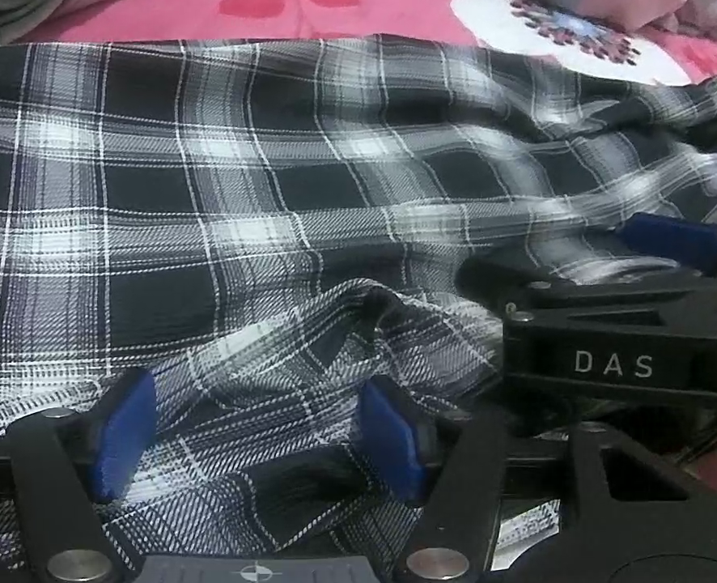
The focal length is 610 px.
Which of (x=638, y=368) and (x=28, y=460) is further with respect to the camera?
(x=638, y=368)

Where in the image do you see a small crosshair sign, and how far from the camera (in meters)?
[263, 574], 0.062 meters

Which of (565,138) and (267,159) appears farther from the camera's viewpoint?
(565,138)

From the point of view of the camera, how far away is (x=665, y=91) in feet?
0.97

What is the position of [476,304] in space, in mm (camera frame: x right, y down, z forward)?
(39, 5, 196)

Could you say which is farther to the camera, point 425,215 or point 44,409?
point 425,215

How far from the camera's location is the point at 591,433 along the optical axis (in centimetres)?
9.2

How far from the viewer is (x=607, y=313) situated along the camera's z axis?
14.4 centimetres

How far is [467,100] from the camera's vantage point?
272 millimetres

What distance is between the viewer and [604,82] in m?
0.30

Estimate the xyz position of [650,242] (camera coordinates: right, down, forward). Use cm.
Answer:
(13.1, -2.0, 24.9)

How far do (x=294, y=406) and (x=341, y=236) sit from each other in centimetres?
7.2

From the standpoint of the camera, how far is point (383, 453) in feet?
0.36

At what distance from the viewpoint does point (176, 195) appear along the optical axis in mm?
202

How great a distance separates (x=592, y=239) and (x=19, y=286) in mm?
223

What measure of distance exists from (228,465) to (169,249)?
0.245ft

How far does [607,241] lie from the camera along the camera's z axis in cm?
25.4

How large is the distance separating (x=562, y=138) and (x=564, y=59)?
15.8 cm
